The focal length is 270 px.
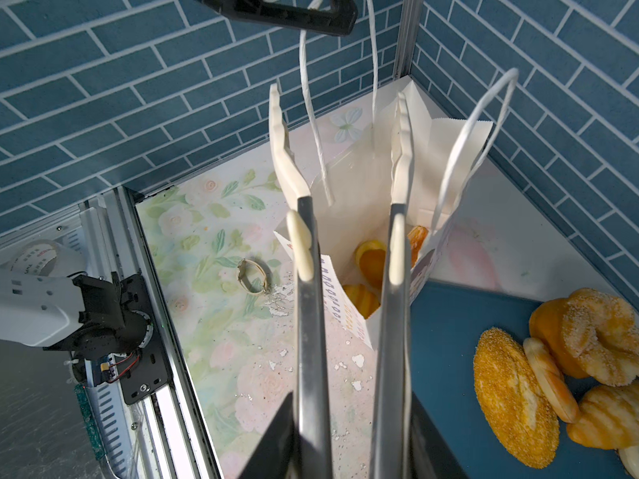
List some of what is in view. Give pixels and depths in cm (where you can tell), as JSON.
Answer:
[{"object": "seeded loaf", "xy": [512, 398], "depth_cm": 33.5}, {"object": "fake bread", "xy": [370, 262]}, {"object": "teal tray", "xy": [454, 332], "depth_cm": 43.5}]

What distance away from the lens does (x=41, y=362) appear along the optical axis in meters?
0.491

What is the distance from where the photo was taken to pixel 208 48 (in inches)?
20.28

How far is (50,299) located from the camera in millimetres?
330

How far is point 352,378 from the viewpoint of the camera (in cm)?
42.8

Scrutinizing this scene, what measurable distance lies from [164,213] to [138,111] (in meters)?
0.180

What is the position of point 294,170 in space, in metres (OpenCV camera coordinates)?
(-0.009, -0.027, 0.116)

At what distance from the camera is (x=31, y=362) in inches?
19.38

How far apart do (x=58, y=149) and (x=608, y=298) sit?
927 millimetres

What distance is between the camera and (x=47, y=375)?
0.480m

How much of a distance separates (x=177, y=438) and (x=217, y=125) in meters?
0.560

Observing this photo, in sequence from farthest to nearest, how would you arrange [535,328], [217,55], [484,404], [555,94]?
[217,55] → [555,94] → [535,328] → [484,404]

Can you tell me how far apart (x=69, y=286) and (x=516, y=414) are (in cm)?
59.5

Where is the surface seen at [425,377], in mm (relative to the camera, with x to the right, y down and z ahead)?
(172, 209, 413)

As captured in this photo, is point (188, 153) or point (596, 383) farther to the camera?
point (188, 153)

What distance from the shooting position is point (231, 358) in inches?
18.31

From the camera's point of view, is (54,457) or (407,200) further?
(54,457)

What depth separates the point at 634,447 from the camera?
317 millimetres
